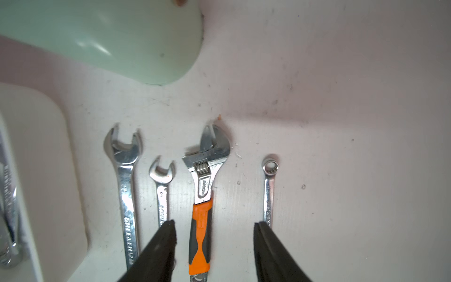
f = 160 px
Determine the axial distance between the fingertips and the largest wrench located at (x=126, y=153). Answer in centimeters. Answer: about 10.0 cm
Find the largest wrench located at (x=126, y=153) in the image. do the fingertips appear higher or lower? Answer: lower
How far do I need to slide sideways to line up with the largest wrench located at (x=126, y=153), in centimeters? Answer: 11.2 cm to the left
